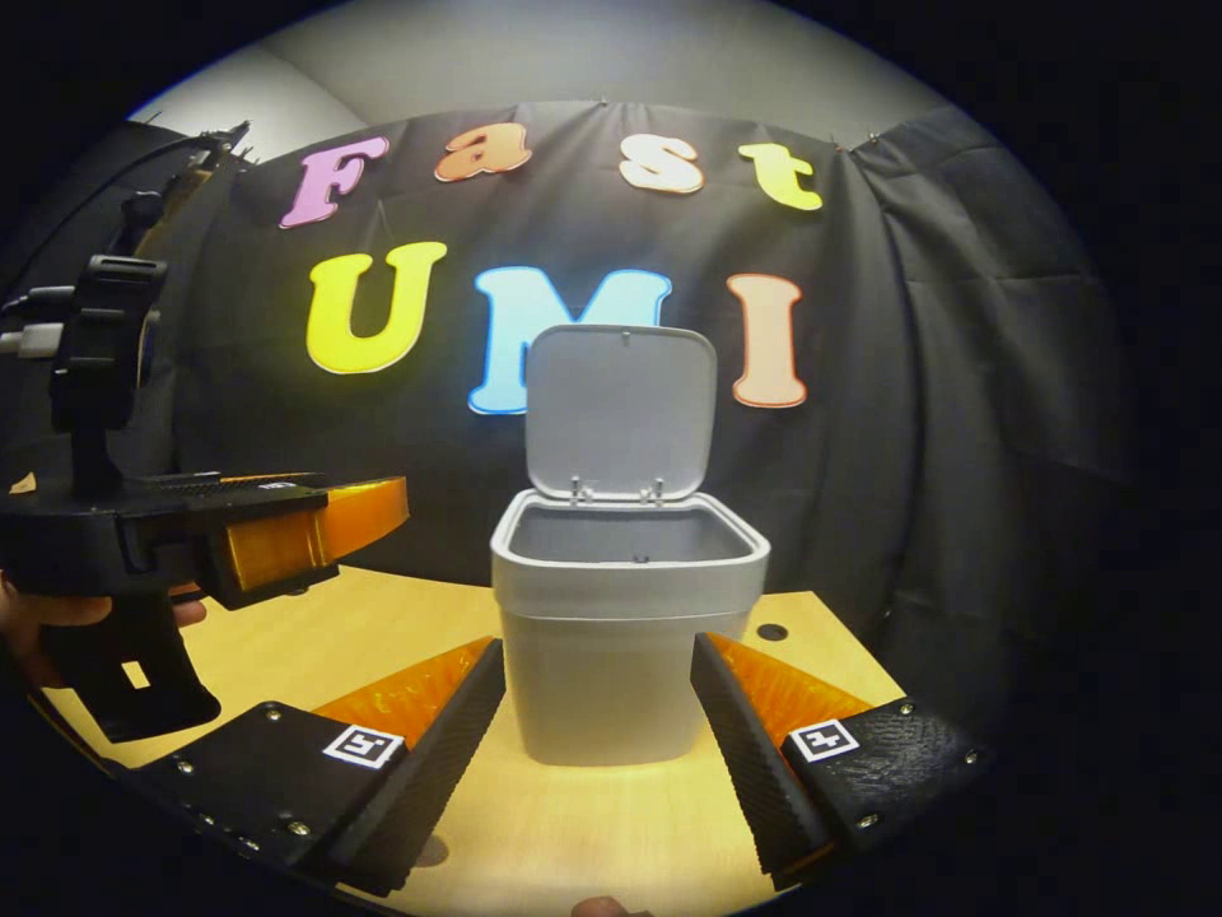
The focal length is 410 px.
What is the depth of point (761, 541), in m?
0.291
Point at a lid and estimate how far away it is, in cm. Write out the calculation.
Pixel: (618, 377)
Edge pixels: (527, 410), (713, 416)
Size in the image = √((713 − 527)² + (416 − 410)²) = 186 px
Physical size ≈ 19.7 cm
Depth = focal length × physical size / size in the image = 410 × 19.7 / 186 = 43.4 cm
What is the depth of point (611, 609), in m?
0.248
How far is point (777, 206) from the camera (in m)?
0.643
